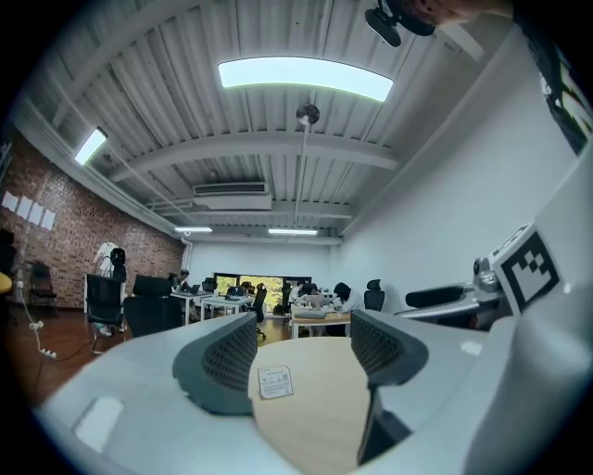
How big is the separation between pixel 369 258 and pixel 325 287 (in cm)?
227.9

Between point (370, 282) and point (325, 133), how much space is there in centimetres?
230.9

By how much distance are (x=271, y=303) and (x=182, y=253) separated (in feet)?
12.149

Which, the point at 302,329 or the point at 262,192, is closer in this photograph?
the point at 262,192

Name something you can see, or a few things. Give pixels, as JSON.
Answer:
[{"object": "card stand", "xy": [275, 381]}]

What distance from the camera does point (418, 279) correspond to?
54.22 inches

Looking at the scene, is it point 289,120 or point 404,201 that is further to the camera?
point 404,201

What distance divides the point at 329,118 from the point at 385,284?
2.473m

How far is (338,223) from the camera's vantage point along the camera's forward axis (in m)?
4.152

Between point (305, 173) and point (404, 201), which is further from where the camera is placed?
point (305, 173)

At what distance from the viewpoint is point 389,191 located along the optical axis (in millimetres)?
1938

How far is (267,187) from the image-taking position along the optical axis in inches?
88.66

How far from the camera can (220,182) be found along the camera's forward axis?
2369 mm

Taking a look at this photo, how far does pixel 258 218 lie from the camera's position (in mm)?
3915

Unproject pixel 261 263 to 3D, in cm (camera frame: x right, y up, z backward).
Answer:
(-128.1, -69.0, -449.4)

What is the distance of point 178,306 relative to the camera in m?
0.863

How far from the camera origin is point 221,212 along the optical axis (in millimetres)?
2938

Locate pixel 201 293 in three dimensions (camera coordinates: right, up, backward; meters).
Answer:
(-2.438, -1.268, -2.916)
